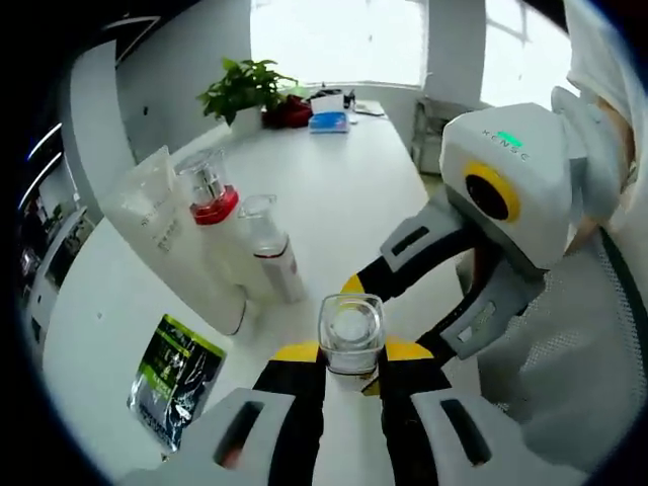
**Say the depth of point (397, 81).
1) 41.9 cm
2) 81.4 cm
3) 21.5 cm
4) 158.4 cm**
4

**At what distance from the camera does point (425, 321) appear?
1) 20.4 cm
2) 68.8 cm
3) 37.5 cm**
1

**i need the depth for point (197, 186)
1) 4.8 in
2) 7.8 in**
1

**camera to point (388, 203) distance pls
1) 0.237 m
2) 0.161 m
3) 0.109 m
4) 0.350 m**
4

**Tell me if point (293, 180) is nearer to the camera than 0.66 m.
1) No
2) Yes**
2

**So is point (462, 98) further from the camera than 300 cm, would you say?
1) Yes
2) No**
2

